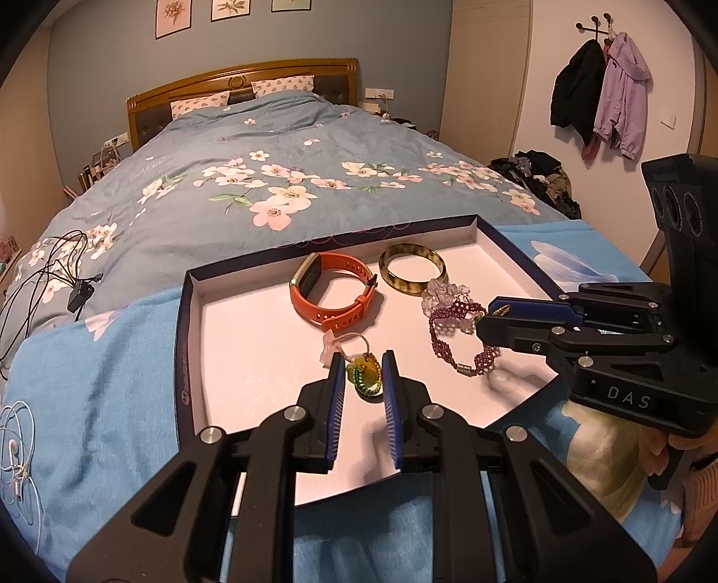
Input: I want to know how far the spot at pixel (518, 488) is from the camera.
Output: 45 millimetres.
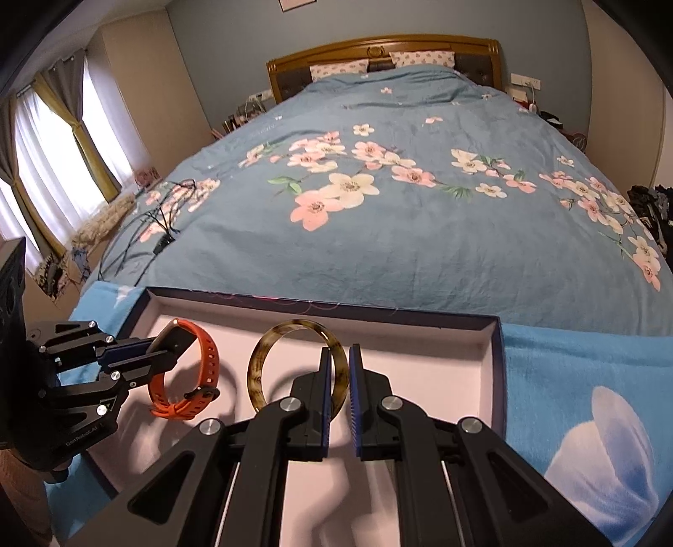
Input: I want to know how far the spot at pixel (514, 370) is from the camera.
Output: 123 millimetres.
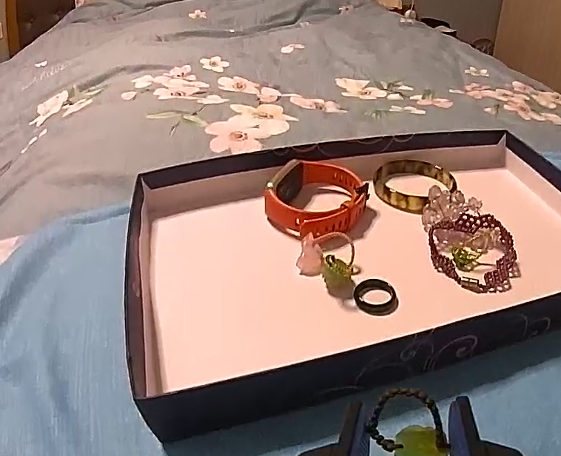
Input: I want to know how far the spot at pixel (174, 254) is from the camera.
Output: 280 millimetres.
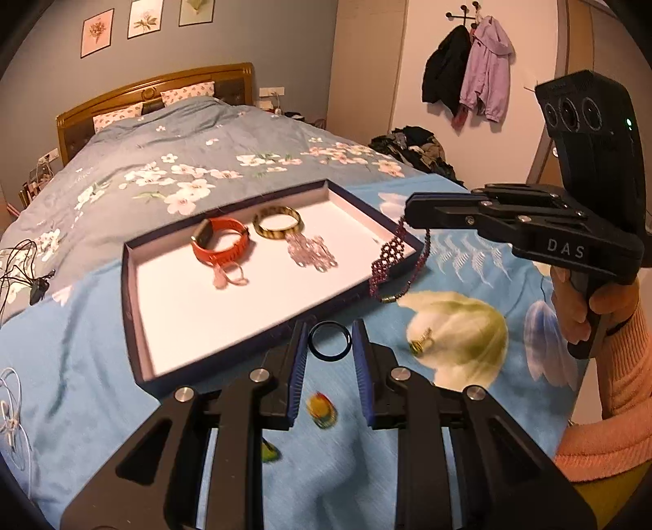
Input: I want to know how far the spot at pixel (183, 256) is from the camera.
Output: 256 millimetres.
